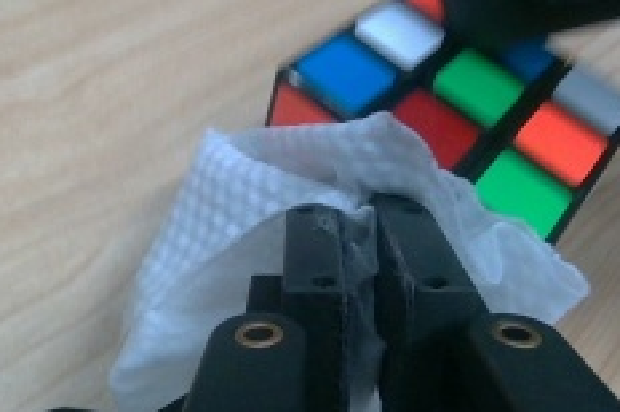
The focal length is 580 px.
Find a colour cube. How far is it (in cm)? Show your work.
Position in the image: (522, 121)
Edges: (327, 40), (611, 158)
Size in pixels = sqrt((611 - 327)^2 + (158 - 40)^2) = 308 px
Actual size: about 5.9 cm
Depth = focal length * actual size / size in pixels = 580 * 5.9 / 308 = 11.1 cm
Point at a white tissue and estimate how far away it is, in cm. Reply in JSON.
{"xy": [265, 169], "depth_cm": 9.7}
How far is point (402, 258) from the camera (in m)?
0.078
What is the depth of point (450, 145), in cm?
9.6
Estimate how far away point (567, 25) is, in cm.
10.4
